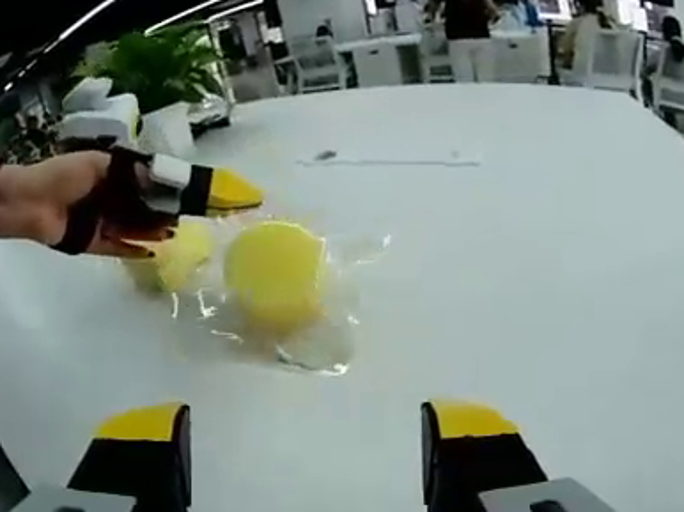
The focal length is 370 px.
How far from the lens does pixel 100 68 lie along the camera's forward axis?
2.102 feet

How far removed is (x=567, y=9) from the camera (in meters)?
2.297

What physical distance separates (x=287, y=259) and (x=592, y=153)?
1.616 ft

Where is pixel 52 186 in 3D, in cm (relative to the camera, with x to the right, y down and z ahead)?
(-21.0, -5.0, 21.0)

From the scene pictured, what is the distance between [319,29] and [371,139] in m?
5.089

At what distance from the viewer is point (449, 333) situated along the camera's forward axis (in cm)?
26.2

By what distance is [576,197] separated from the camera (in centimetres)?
37.6

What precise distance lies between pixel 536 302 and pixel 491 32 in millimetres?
2871

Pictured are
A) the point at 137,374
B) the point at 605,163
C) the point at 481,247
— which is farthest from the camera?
the point at 605,163

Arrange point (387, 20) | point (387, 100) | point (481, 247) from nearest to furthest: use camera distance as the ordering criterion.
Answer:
point (481, 247) → point (387, 100) → point (387, 20)

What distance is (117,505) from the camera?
5.1 centimetres

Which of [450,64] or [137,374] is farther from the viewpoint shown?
[450,64]

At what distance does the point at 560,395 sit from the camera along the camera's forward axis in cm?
19.7

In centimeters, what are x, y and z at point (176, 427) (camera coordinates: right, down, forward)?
(-4.3, 4.6, 8.5)

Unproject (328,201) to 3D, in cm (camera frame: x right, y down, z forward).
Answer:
(-1.6, -6.9, 46.9)

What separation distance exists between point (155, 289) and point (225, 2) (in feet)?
19.634

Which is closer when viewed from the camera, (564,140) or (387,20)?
(564,140)

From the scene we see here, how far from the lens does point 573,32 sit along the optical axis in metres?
1.865

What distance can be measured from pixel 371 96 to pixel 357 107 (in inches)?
4.53

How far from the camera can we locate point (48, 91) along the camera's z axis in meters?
4.176

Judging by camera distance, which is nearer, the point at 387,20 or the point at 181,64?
the point at 181,64

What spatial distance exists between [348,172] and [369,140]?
0.136 metres

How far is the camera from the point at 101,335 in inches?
12.41
